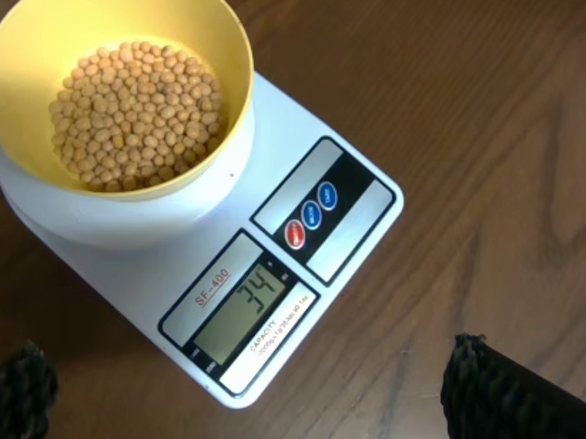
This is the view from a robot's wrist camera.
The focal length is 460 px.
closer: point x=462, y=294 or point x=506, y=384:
point x=506, y=384
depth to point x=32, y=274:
247 millimetres
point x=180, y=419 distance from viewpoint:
237 millimetres
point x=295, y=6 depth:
319 millimetres
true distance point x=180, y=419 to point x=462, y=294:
170 millimetres
